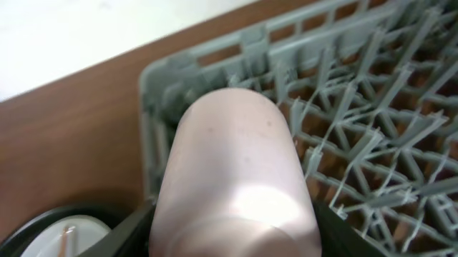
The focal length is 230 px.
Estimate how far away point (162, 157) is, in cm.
26.6
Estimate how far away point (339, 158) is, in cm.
28.3
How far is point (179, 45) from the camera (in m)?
0.44
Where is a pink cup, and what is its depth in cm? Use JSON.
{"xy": [232, 171], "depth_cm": 8.0}
